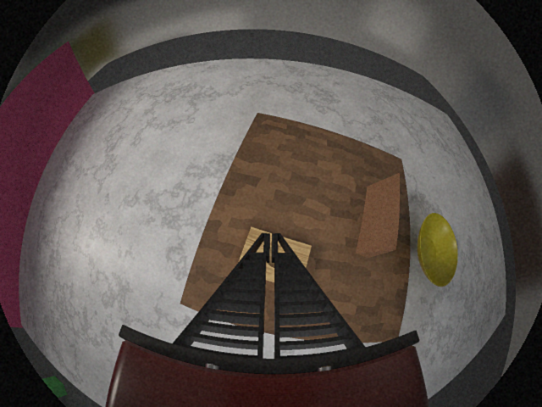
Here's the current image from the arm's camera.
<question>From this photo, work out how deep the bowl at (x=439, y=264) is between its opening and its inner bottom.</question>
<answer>About 37 millimetres.</answer>
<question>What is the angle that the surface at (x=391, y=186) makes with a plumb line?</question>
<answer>About 20°.</answer>
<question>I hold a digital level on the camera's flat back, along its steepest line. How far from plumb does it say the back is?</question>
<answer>About 66°.</answer>
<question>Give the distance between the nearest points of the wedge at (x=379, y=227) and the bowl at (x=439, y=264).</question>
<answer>About 74 millimetres.</answer>
